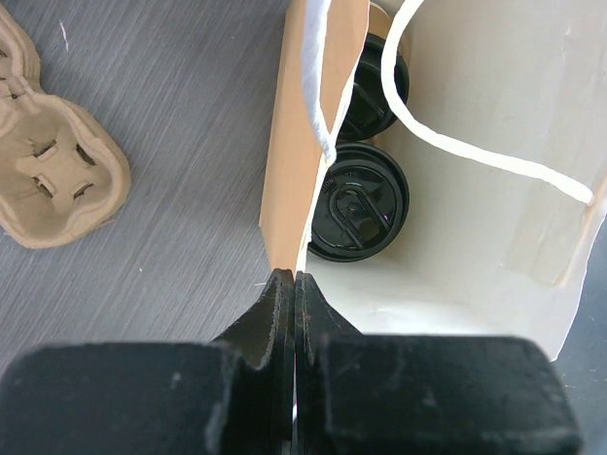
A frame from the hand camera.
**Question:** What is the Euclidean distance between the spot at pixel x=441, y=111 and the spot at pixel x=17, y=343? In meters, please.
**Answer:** 0.437 m.

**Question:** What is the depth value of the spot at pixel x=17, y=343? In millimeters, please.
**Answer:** 363 mm.

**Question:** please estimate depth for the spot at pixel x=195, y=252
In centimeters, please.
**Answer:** 38.2 cm.

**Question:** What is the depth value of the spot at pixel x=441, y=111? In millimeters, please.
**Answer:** 287 mm.

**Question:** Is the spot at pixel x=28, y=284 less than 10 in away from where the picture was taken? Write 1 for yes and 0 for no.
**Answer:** 0

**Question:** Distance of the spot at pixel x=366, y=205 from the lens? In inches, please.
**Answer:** 10.5 in.

